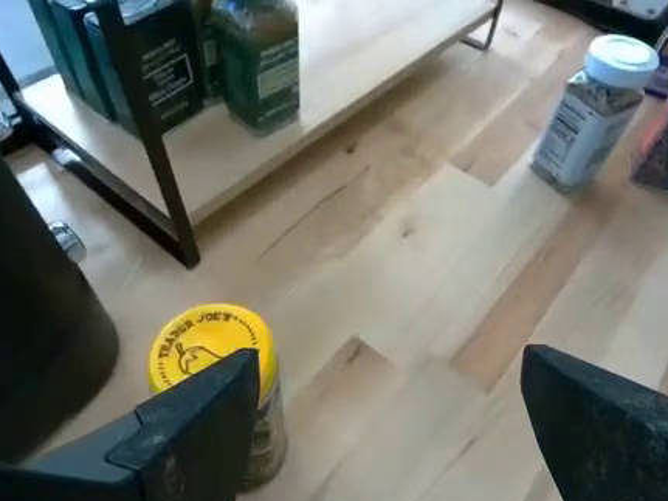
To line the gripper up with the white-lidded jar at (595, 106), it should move 16.8 cm to the right and 5.3 cm up.
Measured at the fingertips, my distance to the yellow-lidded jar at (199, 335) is 11.0 cm.
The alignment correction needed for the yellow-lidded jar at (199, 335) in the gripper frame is 6.5 cm to the left and 3.2 cm down.
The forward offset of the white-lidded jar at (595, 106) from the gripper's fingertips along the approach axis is 27.3 cm.
